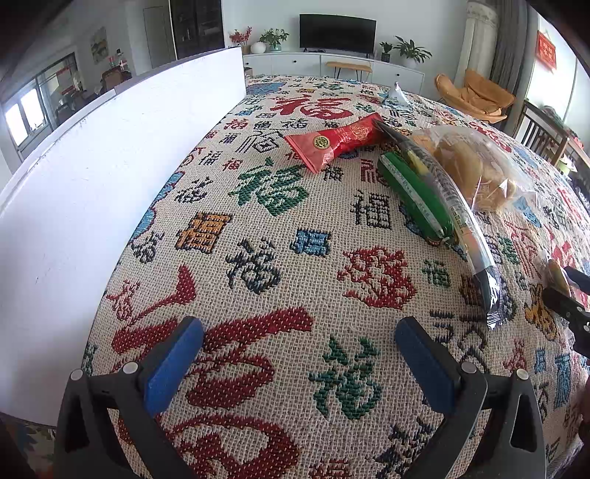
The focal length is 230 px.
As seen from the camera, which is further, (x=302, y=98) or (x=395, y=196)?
(x=302, y=98)

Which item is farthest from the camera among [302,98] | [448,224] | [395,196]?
[302,98]

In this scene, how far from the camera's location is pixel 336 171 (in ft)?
0.608

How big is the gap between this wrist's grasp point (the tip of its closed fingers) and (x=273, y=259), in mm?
34

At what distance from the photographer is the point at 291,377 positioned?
0.096 metres

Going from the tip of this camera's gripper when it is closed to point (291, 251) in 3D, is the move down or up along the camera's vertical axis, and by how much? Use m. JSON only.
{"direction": "up", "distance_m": 0.036}

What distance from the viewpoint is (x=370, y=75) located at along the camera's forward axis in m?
1.869

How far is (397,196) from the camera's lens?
0.170 metres

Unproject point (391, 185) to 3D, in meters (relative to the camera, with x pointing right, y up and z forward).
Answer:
(0.076, 0.055, 0.169)

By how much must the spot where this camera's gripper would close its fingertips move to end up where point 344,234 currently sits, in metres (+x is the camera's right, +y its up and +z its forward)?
(0.030, 0.047, 0.014)

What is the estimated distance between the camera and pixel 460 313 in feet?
0.365

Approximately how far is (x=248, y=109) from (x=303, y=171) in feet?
0.636

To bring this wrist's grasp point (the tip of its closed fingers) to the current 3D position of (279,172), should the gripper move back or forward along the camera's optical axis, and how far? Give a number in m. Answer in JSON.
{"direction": "forward", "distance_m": 0.053}

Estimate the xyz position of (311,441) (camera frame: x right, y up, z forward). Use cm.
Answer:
(0.6, -8.6, 7.7)

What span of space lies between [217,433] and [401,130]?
1.148 ft

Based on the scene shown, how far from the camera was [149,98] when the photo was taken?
121mm

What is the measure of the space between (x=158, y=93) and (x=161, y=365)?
0.655ft

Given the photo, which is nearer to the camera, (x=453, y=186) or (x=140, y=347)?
(x=140, y=347)

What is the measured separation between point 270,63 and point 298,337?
9.742 ft

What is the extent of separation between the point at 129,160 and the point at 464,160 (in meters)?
0.267

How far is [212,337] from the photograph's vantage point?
0.107 metres

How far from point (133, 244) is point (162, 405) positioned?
13.0 cm

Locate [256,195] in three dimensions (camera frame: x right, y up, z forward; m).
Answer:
(-0.032, 0.044, 0.167)

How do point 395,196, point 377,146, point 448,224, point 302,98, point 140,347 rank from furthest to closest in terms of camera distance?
1. point 302,98
2. point 377,146
3. point 395,196
4. point 448,224
5. point 140,347

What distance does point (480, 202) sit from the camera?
14.8cm

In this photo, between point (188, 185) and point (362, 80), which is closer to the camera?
point (188, 185)

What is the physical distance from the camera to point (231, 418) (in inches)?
3.27
